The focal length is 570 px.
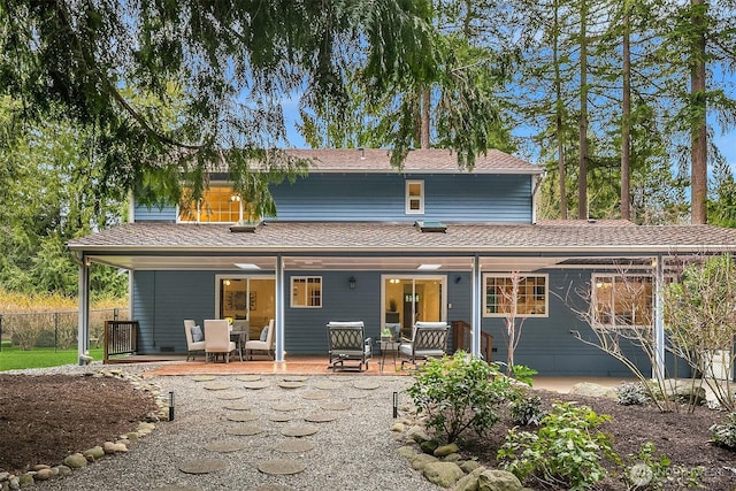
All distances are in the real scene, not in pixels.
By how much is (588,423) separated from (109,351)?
11145 mm

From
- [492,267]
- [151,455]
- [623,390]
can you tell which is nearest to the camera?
[151,455]

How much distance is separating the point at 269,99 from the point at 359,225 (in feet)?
27.0

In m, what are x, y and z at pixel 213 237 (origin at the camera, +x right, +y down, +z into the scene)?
(-3.20, -0.17, 11.73)

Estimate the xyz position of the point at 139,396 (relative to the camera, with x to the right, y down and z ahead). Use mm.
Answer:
(-3216, 2123, 7996)

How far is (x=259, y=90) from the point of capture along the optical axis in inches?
217

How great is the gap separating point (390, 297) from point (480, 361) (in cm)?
877

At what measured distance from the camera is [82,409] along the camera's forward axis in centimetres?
691

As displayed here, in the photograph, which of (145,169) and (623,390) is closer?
(145,169)

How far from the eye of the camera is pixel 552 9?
19672mm

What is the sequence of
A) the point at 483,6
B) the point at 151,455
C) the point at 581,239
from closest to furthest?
the point at 151,455 < the point at 581,239 < the point at 483,6

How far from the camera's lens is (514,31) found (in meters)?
19.9

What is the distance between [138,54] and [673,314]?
7.02 m

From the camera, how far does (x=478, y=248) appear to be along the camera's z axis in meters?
10.5

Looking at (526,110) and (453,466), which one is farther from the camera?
(526,110)

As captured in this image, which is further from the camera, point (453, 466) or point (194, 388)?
point (194, 388)

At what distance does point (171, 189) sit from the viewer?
6586mm

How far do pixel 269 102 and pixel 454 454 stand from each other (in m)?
3.90

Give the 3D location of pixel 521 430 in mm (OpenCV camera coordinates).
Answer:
(1651, 1991, 6102)

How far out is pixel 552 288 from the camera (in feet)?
45.6

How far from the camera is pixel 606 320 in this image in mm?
13898

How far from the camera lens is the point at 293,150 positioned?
16.3m

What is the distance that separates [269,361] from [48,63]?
7.88 metres
